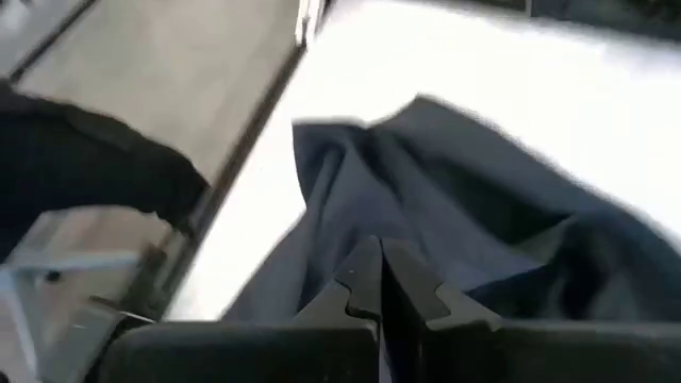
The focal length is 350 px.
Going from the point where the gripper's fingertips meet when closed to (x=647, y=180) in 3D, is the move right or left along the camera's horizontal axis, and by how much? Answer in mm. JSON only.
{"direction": "right", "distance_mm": 249}

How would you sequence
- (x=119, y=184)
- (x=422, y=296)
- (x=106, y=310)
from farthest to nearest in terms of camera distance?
1. (x=119, y=184)
2. (x=106, y=310)
3. (x=422, y=296)

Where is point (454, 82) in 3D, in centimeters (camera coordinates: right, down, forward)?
(11.1, -10.8, 33.4)

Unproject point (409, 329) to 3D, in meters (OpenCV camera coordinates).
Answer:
(0.014, 0.027, 0.069)

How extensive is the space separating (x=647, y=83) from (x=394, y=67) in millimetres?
247

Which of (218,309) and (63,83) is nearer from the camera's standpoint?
(218,309)

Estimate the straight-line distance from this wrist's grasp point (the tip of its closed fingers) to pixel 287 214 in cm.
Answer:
17.4

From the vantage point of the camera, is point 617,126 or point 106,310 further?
point 617,126

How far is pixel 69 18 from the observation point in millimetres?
1571

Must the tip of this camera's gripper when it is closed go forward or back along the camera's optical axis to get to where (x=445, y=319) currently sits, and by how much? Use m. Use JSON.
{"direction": "back", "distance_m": 0.051}

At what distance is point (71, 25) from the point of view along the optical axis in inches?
61.08

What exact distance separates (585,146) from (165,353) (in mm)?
362

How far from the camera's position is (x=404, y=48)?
1.163ft

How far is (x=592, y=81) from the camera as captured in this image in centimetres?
33.5

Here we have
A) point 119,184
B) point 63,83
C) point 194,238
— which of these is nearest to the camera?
point 194,238

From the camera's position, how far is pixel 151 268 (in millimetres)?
221

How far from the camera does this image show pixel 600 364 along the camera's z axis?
0.034m

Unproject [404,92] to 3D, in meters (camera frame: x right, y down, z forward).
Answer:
(0.061, -0.097, 0.330)

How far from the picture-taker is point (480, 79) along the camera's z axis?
33.6cm

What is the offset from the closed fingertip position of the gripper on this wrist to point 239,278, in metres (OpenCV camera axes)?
(-0.085, 0.044, 0.143)

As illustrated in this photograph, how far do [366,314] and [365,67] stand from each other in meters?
0.320

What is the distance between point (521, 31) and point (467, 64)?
3.18 inches

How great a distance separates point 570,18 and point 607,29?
3.8 cm

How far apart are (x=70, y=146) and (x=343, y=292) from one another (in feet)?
2.284

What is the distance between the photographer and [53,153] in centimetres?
57.1

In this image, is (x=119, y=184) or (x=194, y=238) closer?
(x=194, y=238)

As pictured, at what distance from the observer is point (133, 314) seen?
0.201m
